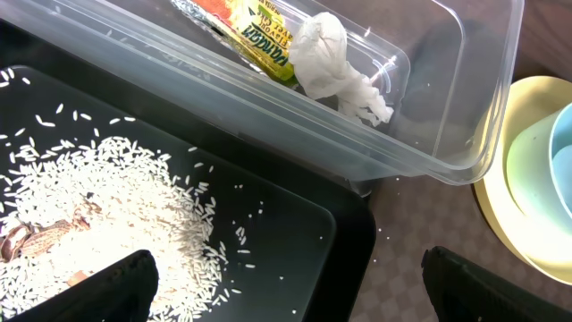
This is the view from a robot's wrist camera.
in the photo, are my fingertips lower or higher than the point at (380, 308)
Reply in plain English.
The fingertips are higher in the photo.
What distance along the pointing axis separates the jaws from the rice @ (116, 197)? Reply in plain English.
Something like 3.4 in.
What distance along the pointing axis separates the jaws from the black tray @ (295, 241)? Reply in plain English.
Something like 3.6 in.
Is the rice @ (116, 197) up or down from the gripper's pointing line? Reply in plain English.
It's down in the gripper's frame.
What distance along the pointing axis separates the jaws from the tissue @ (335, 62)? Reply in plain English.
Something like 4.9 in.
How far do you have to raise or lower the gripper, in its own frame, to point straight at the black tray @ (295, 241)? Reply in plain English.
Move 2.8 in down.
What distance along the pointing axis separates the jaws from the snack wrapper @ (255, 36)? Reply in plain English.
Something like 6.4 in.
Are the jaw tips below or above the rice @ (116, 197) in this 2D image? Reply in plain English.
The jaw tips appear below the rice @ (116, 197) in the 2D image.
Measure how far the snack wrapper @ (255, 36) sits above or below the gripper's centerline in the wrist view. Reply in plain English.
Target offset 2.4 in up.
